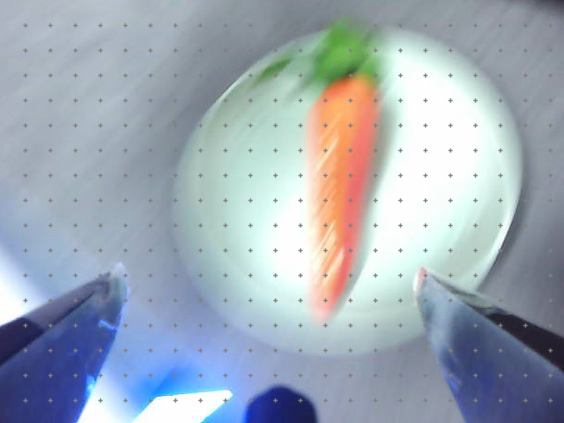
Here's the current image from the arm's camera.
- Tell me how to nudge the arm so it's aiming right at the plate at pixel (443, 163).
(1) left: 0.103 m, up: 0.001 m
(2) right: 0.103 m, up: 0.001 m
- 2
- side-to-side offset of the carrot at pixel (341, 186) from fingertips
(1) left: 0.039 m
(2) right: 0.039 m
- 2
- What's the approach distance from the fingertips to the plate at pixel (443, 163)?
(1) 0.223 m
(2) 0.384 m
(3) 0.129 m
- 3
